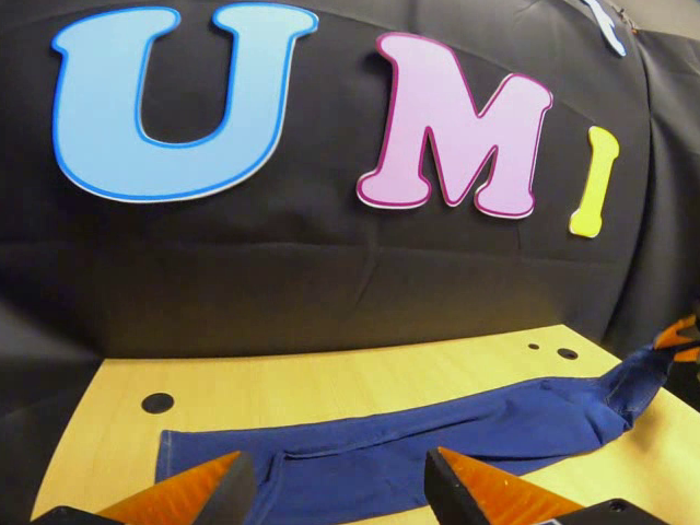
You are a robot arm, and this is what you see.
<question>If I'm looking through this camera, how far away is the spot at x=453, y=441 in cm? Tell me briefly.</question>
<answer>Maybe 41.1 centimeters.</answer>
<question>Of the spot at x=284, y=271 and the spot at x=273, y=362, which is a longer way from the camera? Tell me briefly.</question>
<answer>The spot at x=273, y=362 is farther.</answer>
<question>Does the spot at x=92, y=251 appear deeper in the image than the spot at x=429, y=302? Return a boolean.</question>
<answer>False</answer>
<question>How far back from the lens is the spot at x=292, y=148 in cm? Tell me briefly.</question>
<answer>Somewhere near 41.9 centimeters.</answer>
